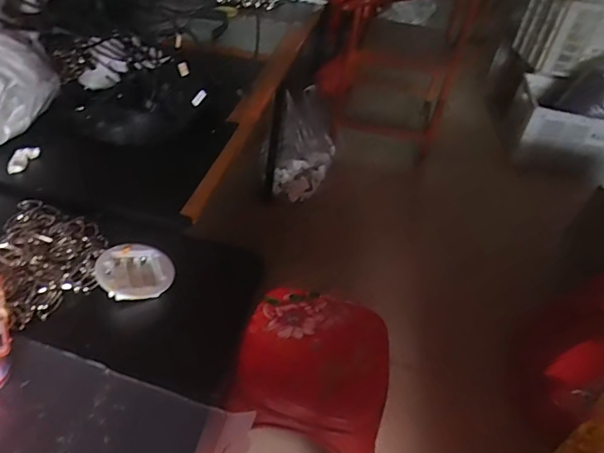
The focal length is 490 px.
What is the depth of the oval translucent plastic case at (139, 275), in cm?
57.4
